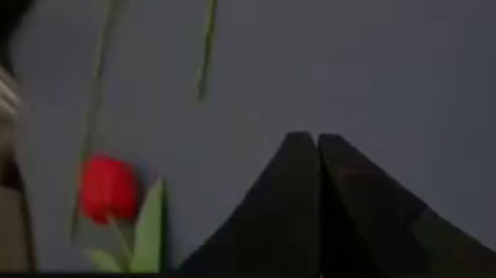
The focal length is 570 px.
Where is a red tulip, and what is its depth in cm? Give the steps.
Pixel: (110, 190)
Edges: (108, 157), (108, 219)
Apparent size = 219 - 157 = 62 px
True size ≈ 3.8 cm
Depth = focal length · true size / apparent size = 570 · 3.8 / 62 = 34.9 cm
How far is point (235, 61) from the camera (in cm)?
34.3
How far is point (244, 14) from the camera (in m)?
0.351
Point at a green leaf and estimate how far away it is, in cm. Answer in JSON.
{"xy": [148, 223], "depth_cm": 32.7}
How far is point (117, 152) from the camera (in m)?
0.390
